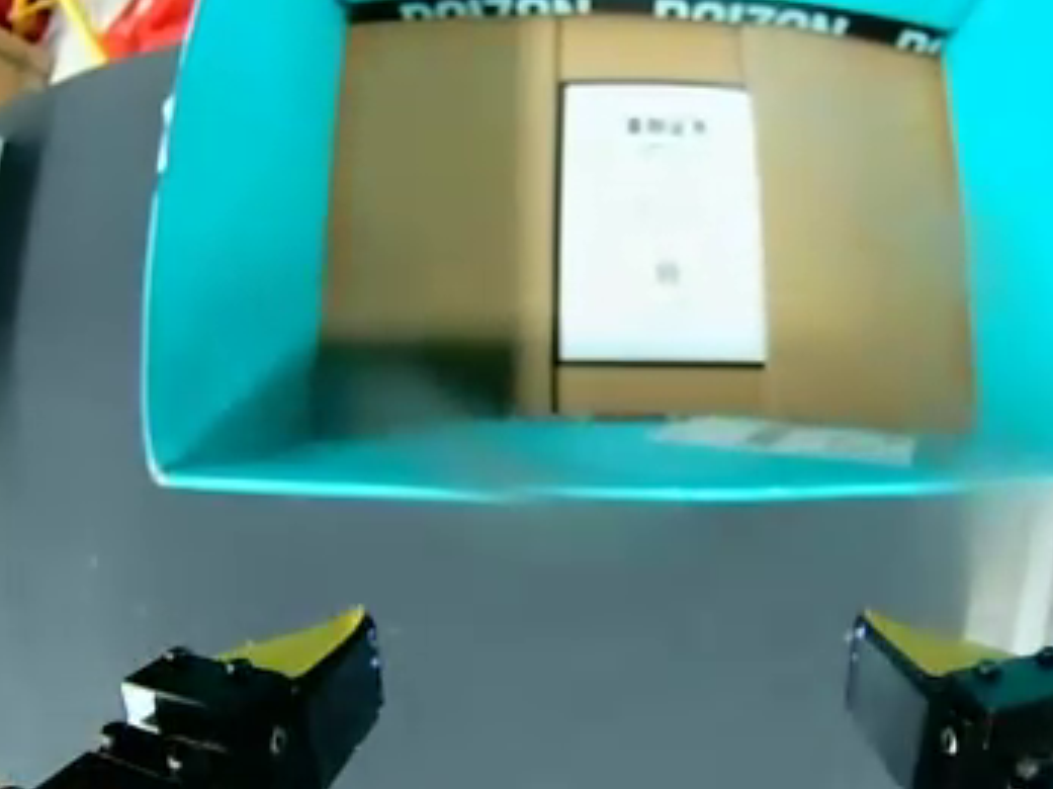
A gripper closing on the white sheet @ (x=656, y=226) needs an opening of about 11.1 cm.
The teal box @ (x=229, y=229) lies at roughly 24.0 cm from the camera.
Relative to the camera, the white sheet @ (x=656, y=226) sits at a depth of 34.5 cm.
